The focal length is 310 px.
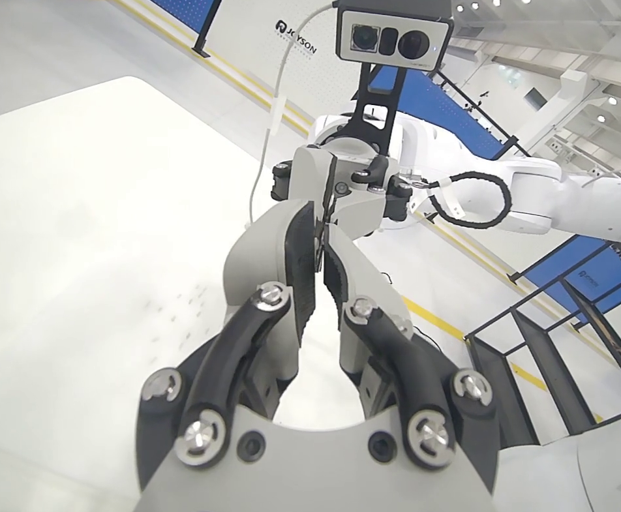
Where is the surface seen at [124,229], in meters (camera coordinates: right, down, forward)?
(-0.224, -0.032, 0.376)

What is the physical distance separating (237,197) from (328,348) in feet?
0.986

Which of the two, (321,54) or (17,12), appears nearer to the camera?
(17,12)

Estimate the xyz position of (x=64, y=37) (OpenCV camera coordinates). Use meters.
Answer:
(-1.415, -1.239, 1.633)

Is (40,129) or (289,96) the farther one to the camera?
(289,96)

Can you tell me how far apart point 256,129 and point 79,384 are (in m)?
2.402

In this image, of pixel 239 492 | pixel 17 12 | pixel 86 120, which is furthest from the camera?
pixel 17 12

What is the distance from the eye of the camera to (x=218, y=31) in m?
2.526

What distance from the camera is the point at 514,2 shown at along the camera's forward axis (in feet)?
14.440

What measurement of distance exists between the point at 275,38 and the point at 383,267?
6.964ft

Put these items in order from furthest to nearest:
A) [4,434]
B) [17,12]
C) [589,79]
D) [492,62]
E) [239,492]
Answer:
[492,62] → [589,79] → [17,12] → [4,434] → [239,492]

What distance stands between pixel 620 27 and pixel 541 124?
158.4 centimetres

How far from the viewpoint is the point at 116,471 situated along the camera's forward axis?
0.811 ft

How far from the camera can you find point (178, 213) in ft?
1.460

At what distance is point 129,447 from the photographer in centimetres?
26.1

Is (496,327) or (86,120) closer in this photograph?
(86,120)

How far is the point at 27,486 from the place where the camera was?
21.0 cm

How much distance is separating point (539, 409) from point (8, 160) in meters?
3.039

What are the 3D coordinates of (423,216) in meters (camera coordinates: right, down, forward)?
(1.272, -0.445, 3.433)

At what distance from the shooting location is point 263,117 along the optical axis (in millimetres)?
2637

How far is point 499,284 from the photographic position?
3456 millimetres

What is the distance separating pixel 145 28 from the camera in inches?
90.41

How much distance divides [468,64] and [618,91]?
2.388 meters
